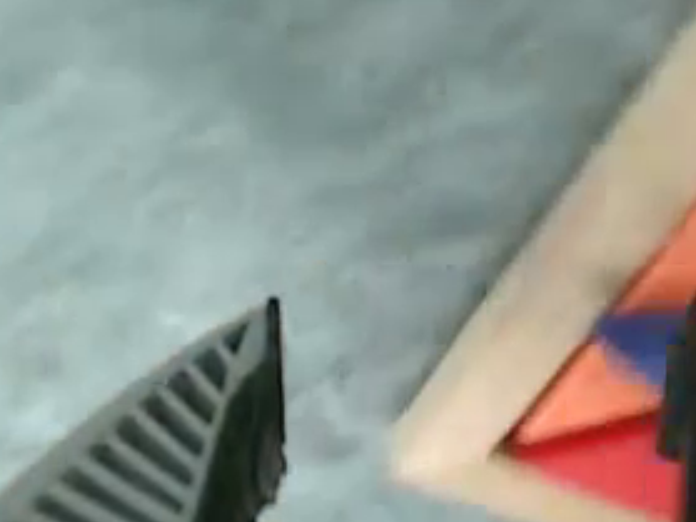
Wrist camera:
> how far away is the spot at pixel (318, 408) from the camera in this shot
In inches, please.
6.2
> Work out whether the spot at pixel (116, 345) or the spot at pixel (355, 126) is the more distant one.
spot at pixel (116, 345)
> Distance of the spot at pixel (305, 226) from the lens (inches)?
5.5
